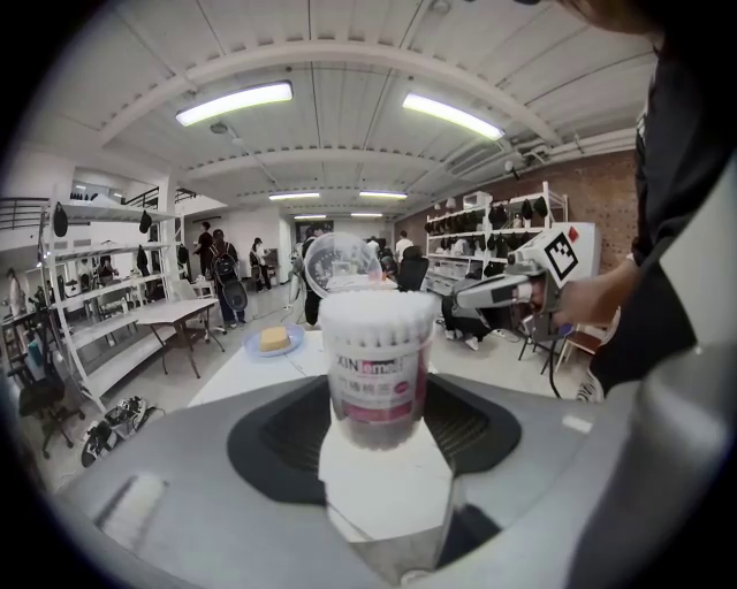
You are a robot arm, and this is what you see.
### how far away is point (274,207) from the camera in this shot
Around 15.6 ft.

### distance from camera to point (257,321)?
Around 8.8 ft.

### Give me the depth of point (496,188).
Around 8.2 ft.

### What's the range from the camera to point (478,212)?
Around 8.3 ft.

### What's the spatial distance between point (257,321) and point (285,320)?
Around 1.7 ft.

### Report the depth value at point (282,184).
Around 12.2 ft.

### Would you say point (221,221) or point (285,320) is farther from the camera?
Point (221,221).

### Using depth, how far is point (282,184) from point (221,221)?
Around 8.6 ft.

